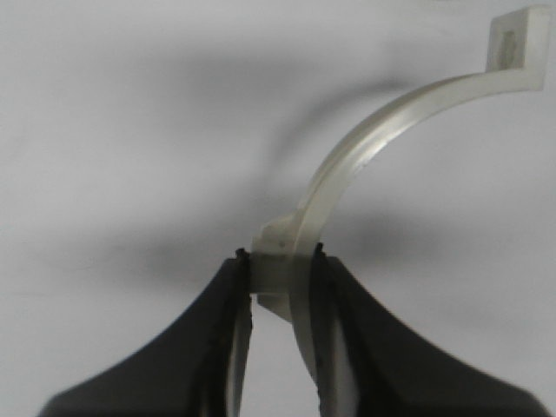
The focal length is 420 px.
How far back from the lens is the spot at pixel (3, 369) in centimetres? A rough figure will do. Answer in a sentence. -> I'd estimate 18 centimetres.
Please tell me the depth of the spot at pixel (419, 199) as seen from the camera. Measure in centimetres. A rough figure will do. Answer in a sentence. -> That's 20 centimetres.
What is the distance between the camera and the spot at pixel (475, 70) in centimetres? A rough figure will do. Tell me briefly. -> About 19 centimetres.
